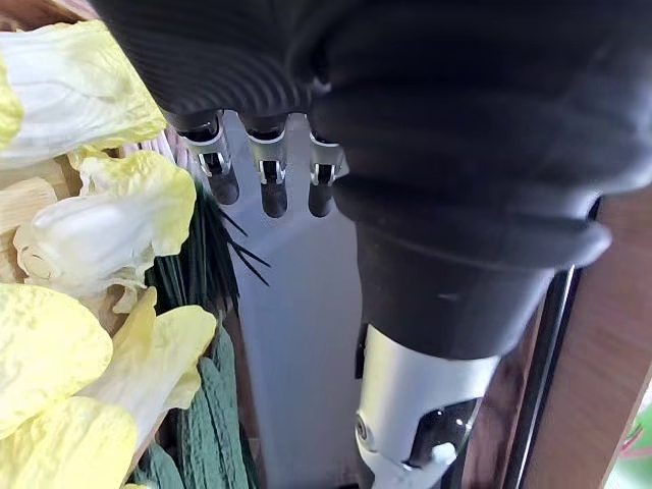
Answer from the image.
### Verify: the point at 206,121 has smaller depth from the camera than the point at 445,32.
No

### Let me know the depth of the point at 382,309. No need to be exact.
About 69 mm

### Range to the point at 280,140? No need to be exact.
About 155 mm

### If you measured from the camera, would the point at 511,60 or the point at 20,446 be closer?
The point at 511,60

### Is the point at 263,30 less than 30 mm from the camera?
No

